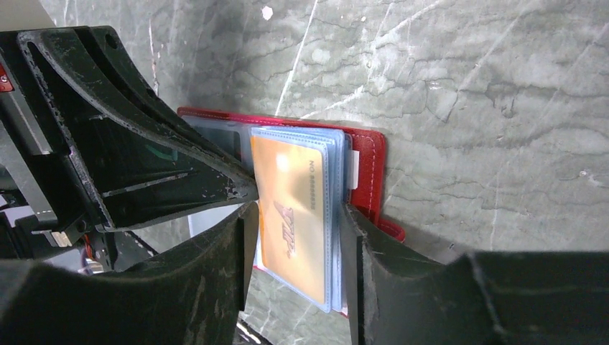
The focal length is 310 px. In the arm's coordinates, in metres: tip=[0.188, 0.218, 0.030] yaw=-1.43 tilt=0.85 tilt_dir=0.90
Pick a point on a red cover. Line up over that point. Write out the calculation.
Red cover: at (368, 139)
Spot straight below the gripper: (308, 205)
Offset right in the picture ≈ 0.025 m
Offset up in the picture ≈ 0.034 m
Picture right, in the arm's axes = (cos(yaw), sin(yaw)) = (cos(-1.43), sin(-1.43)) = (0.140, -0.990)
Picture up, in the arm's axes = (-sin(yaw), cos(yaw)) = (0.990, 0.140)
Move = offset right * picture right + offset up * picture up = 0.025 * (0.140, -0.990) + 0.034 * (0.990, 0.140) = (0.037, -0.020) m
Goal = tip + move = (0.188, 0.218) + (0.037, -0.020) = (0.225, 0.198) m
Distance to move = sqrt(0.037^2 + (-0.020)^2) = 0.042 m
Already lined up (within 0.02 m)? 0.042 >= 0.02, so no
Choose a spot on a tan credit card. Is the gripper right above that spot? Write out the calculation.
Tan credit card: at (288, 163)
Spot straight below the gripper: (308, 205)
Offset right in the picture ≈ -0.012 m
Offset up in the picture ≈ 0.019 m
Picture right, in the arm's axes = (cos(yaw), sin(yaw)) = (cos(-1.43), sin(-1.43)) = (0.140, -0.990)
Picture up, in the arm's axes = (-sin(yaw), cos(yaw)) = (0.990, 0.140)
Move = offset right * picture right + offset up * picture up = -0.012 * (0.140, -0.990) + 0.019 * (0.990, 0.140) = (0.017, 0.015) m
Goal = tip + move = (0.188, 0.218) + (0.017, 0.015) = (0.205, 0.233) m
Distance to move = sqrt(0.017^2 + 0.015^2) = 0.023 m
Lined up (within 0.02 m)? 0.023 >= 0.02, so no
